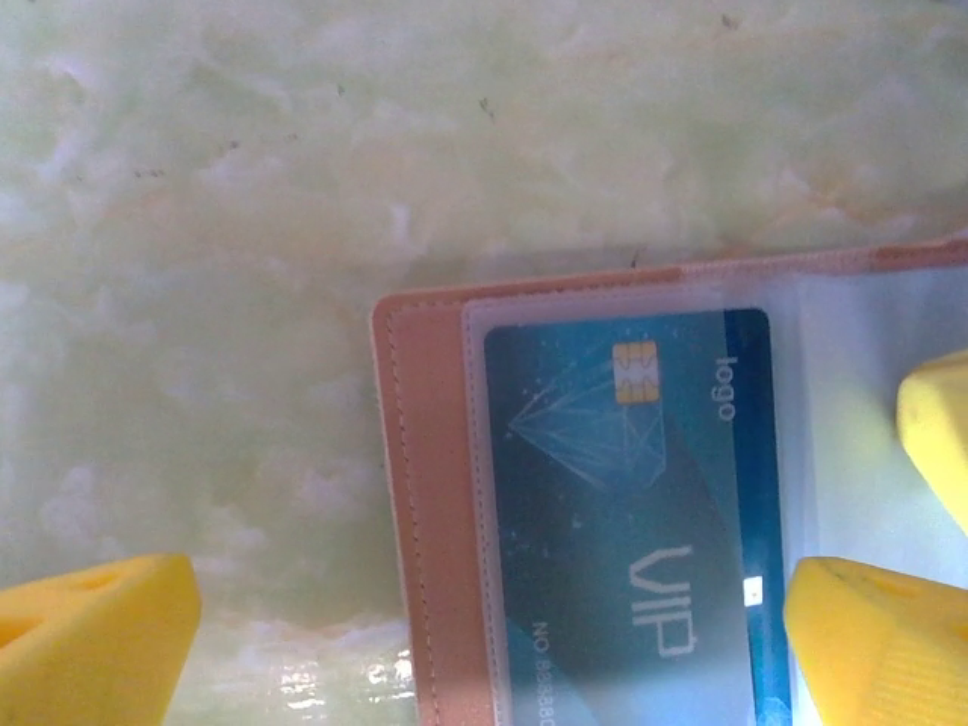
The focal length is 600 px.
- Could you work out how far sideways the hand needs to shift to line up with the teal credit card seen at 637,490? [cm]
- Close to 2.7 cm to the right.
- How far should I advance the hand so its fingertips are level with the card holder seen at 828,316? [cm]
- About 4.3 cm, forward only.
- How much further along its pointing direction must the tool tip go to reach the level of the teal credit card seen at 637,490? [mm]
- Still 18 mm.
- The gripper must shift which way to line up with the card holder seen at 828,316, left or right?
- Pretty sure it's right.
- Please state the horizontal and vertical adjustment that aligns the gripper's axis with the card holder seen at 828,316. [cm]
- You'd move 6.8 cm to the right and 2.2 cm up.
